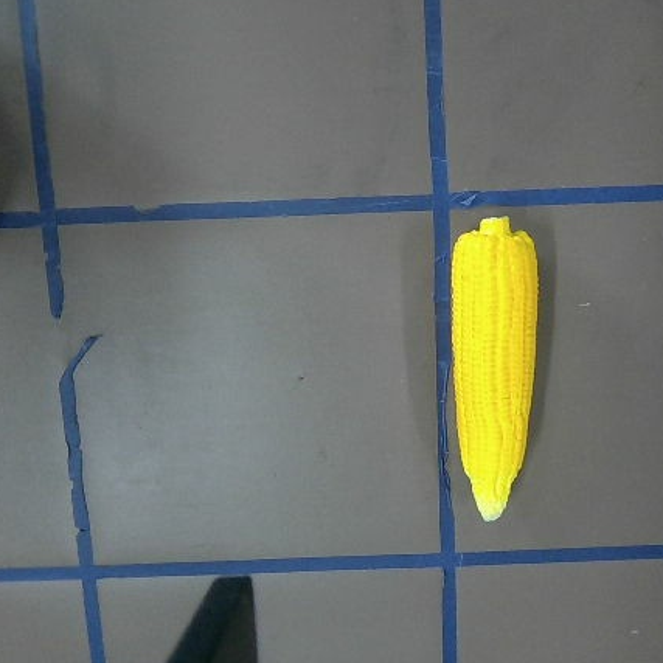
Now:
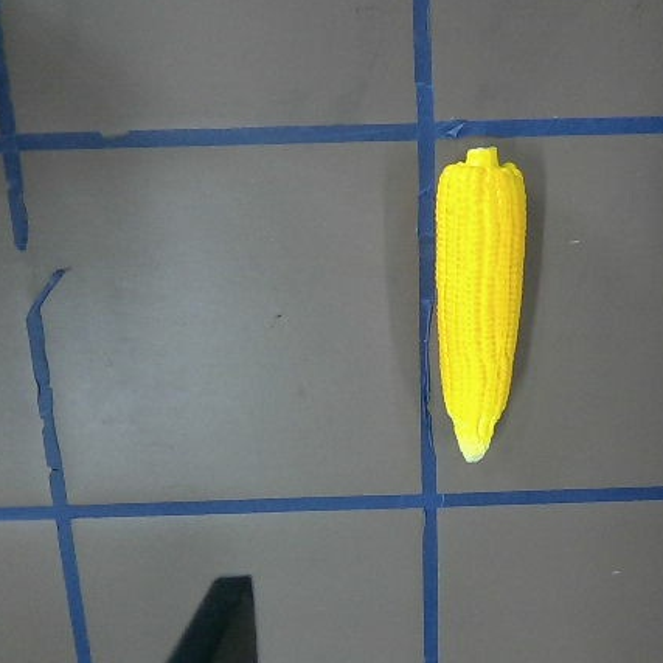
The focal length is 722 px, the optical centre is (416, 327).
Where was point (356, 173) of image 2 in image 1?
[375, 241]
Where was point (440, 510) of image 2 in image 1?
[459, 569]
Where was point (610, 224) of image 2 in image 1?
[620, 287]
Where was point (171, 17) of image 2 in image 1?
[202, 101]
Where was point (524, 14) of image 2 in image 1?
[532, 93]
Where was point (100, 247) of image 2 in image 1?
[131, 314]
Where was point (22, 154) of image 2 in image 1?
[60, 228]
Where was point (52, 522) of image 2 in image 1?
[78, 582]
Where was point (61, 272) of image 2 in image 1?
[94, 338]
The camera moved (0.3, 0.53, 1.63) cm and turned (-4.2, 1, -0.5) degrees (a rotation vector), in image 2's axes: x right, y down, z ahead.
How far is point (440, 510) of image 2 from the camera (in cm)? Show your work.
Match in image 1: (459, 569)
Lens distortion: small
Without the rotation = (459, 569) rotated by (4.2, -1, 0.5) degrees = (444, 512)
Shift in x = 444 - 440 = 4 px, too small to triangulate
Depth: about 48.4 cm
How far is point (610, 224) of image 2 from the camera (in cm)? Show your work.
Match in image 1: (620, 287)
Lens distortion: small
Without the rotation = (620, 287) rotated by (4.2, -1, 0.5) degrees = (608, 236)
Shift in y = 236 - 224 = 12 px
Pixels from centre = 236 - 327 = -91 px
Depth = (focal length * move down - pixels from centre * move ahead) / shift = (722 * 0.53 - (-91) * 1.63) / 12 = (382.66 - (-148.33)) / 12 = 530.99 / 12 = 44.2 cm
